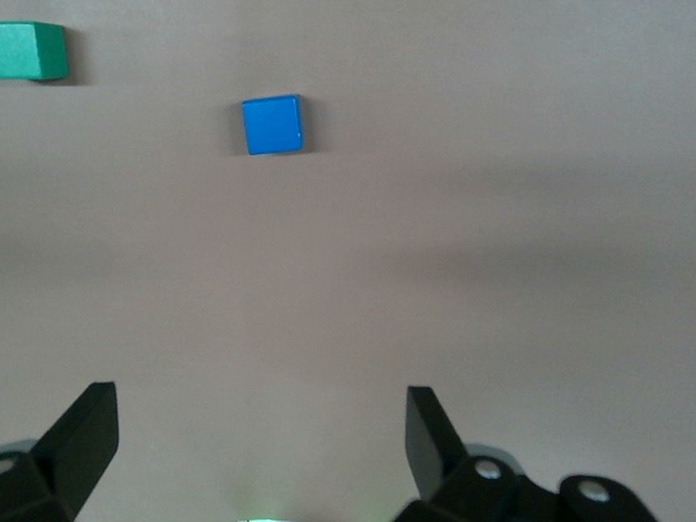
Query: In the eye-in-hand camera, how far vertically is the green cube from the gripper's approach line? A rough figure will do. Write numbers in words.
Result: Up eighteen centimetres
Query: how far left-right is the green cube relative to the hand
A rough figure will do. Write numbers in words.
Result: Left twenty-three centimetres
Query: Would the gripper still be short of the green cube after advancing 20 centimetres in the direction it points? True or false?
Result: True
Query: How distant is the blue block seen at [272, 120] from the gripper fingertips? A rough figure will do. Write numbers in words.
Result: Thirty-three centimetres
